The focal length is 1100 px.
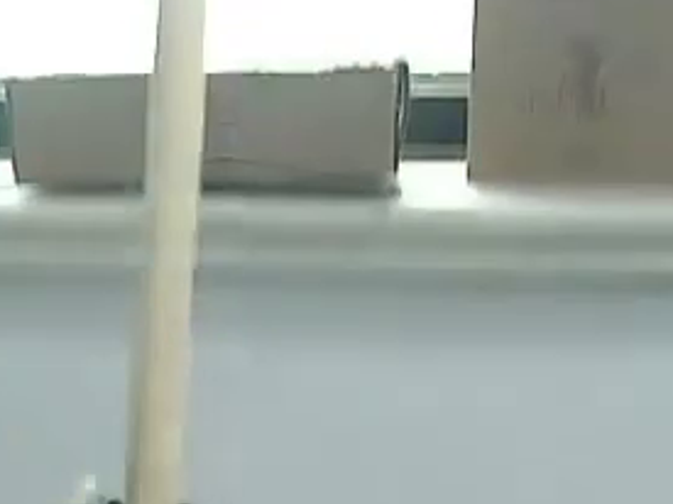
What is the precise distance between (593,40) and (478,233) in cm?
10.9

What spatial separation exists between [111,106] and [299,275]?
0.12 meters

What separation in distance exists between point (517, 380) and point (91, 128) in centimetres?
24.2

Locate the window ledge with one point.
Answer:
(595, 211)

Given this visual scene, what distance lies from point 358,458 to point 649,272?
0.17 metres

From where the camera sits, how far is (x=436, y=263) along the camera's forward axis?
1.754 feet

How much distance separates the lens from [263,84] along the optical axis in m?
0.52

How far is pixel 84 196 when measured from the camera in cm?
54.1

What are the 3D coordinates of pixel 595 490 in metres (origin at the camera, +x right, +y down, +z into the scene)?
(0.128, 0.118, 0.556)

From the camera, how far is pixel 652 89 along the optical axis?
0.55 m

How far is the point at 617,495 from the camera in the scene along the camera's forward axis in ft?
1.82

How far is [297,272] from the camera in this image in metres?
0.54

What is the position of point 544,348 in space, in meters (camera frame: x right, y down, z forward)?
(0.100, 0.047, 0.542)

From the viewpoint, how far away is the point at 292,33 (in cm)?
76.1

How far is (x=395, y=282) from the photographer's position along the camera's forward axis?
21.18 inches
